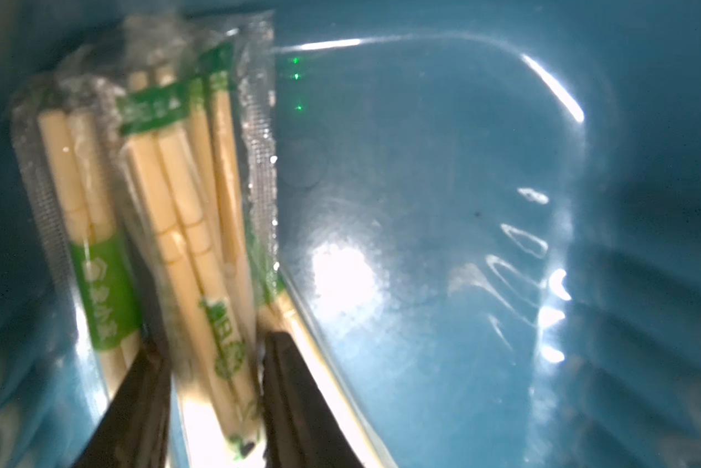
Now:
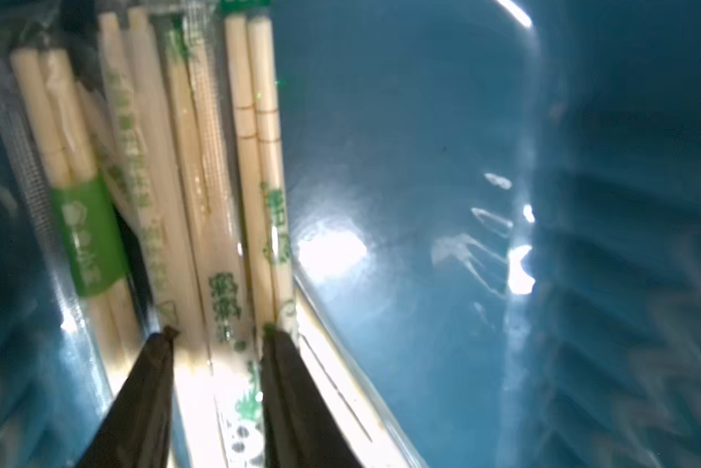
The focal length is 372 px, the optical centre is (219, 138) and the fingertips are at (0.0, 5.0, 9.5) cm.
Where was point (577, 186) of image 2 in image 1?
[614, 265]
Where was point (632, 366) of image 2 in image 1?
[658, 445]
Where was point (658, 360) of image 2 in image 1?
[685, 445]
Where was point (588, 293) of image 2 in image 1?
[622, 372]
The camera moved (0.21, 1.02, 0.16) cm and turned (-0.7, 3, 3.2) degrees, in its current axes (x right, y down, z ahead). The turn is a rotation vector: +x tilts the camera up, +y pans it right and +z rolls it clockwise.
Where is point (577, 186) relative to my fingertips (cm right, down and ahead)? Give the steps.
Match in image 1: (614, 265)
Lens distortion: small, but non-square pixels can throw off triangulation
Depth ≈ 8.9 cm
Right of the camera = (x - centre x) * depth / focal length = (577 - 219) * 8.9 / 372 = 8.6 cm
Down from the camera = (y - centre y) * depth / focal length = (186 - 138) * 8.9 / 372 = 1.1 cm
Offset = (right, down, depth) - fingertips = (8.6, 1.1, 8.9) - (0.0, 5.0, 9.5) = (8.6, -3.9, -0.6) cm
Between the fingers? no
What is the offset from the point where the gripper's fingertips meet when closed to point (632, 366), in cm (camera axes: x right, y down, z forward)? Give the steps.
Match in image 1: (658, 445)
Lens distortion: small, but non-square pixels can throw off triangulation
Depth ≈ 8.7 cm
Right of the camera ≈ 9.7 cm
Down from the camera ≈ 5.0 cm
Offset = (right, down, depth) - fingertips = (9.7, 5.0, 8.7) - (0.0, 5.0, 9.5) = (9.7, 0.0, -0.8) cm
Between the fingers? no
